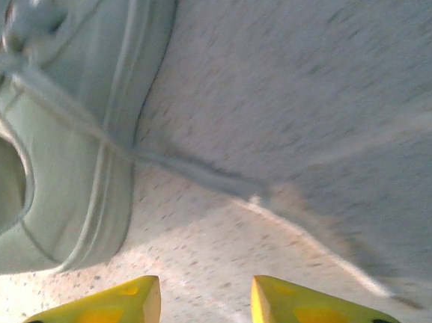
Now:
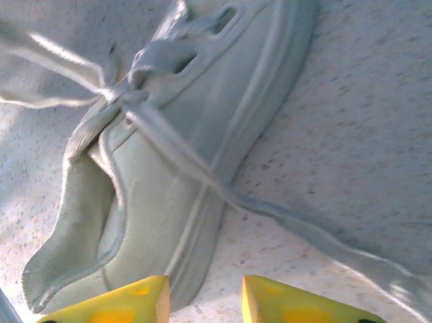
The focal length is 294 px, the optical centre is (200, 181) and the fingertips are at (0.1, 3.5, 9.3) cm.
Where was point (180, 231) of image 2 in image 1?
[91, 178]
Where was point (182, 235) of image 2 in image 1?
[93, 182]
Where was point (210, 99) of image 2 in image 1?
[90, 55]
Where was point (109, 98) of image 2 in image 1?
out of view
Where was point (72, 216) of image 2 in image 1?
out of view
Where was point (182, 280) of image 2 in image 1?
[105, 222]
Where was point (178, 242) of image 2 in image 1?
[91, 188]
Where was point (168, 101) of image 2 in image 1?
[50, 60]
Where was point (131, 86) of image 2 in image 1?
[11, 51]
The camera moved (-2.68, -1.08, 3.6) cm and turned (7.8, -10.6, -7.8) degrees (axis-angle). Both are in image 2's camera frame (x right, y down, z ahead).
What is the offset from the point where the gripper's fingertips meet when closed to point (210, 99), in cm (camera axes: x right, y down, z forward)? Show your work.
Same point in image 1: (90, 55)
Lens distortion: small
With the camera's turn undone = (90, 55) rotated by (-7.8, 10.6, 7.8) degrees = (166, 96)
Disparity in x = 166 − 210 = -44 px
Pixels from centre = 166 − 200 = -34 px
Depth = (focal length × move right − pixels from centre × move ahead) ÷ disparity = (294 × (-2.68) − (-34) × 3.6) ÷ (-44) = (-787.92 − (-122.4)) ÷ (-44) = -665.52 ÷ (-44) = 15.1 cm
Right of the camera = (x − centre x) × depth ÷ focal length = (210 − 200) × 15.1 ÷ 294 = 0.5 cm
Down from the camera = (y − centre y) × depth ÷ focal length = (99 − 181) × 15.1 ÷ 294 = -4.2 cm
Offset = (right, down, depth) − fingertips = (0.5, -4.2, 15.1) − (0.1, 3.5, 9.3) = (0.4, -7.7, 5.8) cm
Would the fingertips close on that exact spot? no
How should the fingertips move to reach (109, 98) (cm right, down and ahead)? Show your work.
Same point in image 1: out of view, so can't triangulate
Estimated depth ≈ 13.7 cm
Right of the camera = (x − centre x) × depth ÷ focal length = (109 − 200) × 13.7 ÷ 294 = -4.2 cm
Down from the camera = (y − centre y) × depth ÷ focal length = (98 − 181) × 13.7 ÷ 294 = -3.9 cm
Offset = (right, down, depth) − fingertips = (-4.2, -3.9, 13.7) − (0.1, 3.5, 9.3) = (-4.3, -7.4, 4.4) cm
Would the fingertips close on that exact spot? no
